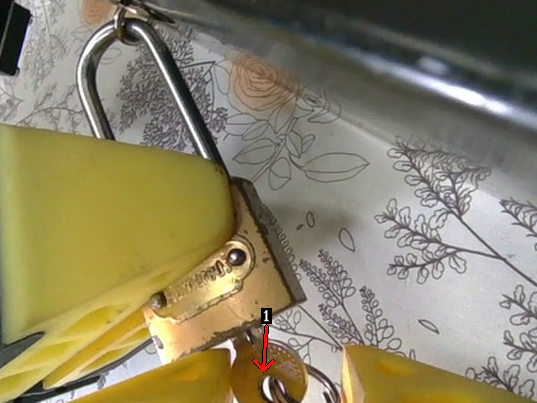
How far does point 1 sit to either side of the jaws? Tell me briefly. Seen from the wrist camera, point 1 is offset from the fingertips by 0.2 in left.
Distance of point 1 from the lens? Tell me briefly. The z-distance from the camera to point 1 is 3.4 in.
